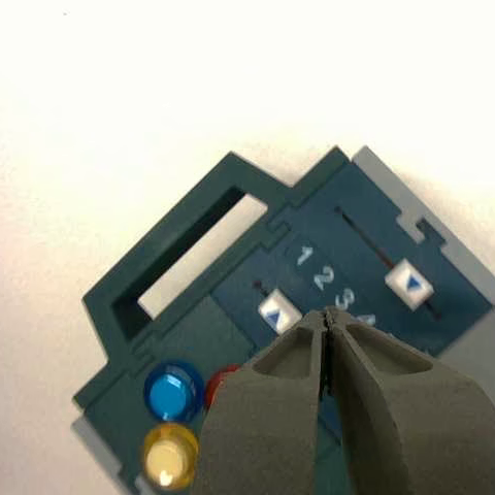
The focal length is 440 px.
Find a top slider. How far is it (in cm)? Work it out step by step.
Position in the image: (408, 284)
Edge pixels: (393, 269), (425, 300)
Apparent span = √((425 - 393)² + (300 - 269)²) = 45 px
Actual span ≈ 2.1 cm
Distance from the camera = focal length × actual span / apparent span = 440 × 2.1 / 45 = 20.5 cm
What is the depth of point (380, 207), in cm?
22.3
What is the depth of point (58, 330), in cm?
34.3
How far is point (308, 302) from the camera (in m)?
0.23
